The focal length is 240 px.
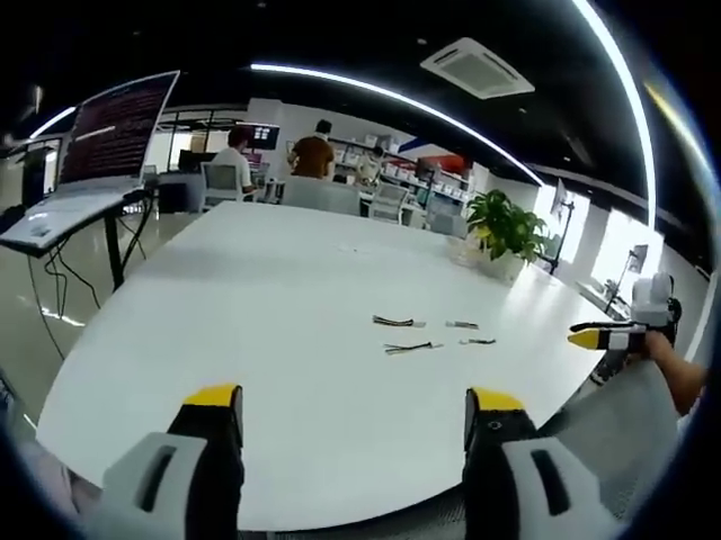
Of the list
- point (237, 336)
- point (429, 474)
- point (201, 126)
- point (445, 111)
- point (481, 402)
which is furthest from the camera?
point (201, 126)

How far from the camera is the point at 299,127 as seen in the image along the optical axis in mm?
4542

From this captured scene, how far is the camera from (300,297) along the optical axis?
1.244 feet

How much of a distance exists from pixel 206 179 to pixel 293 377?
2435mm

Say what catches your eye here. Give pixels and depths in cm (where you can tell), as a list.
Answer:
- potted plant (505, 231): 73.3 cm
- white table (282, 293): 37.7 cm
- laptop (107, 146)

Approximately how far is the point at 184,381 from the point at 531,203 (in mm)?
6891

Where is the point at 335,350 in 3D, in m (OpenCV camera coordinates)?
(-0.028, 0.087, 0.286)

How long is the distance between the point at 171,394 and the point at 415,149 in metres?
6.565

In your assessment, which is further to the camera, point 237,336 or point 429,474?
point 237,336

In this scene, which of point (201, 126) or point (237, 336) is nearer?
point (237, 336)

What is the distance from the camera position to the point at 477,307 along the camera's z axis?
509 mm

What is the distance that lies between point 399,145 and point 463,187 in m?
2.105

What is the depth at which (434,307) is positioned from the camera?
459 millimetres

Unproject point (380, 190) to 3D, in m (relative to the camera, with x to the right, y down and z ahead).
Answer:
(0.287, -1.146, 2.897)

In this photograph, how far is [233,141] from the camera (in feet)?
5.913

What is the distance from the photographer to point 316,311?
13.95 inches

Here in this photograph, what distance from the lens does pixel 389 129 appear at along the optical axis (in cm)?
498.9

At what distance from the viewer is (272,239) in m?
0.609
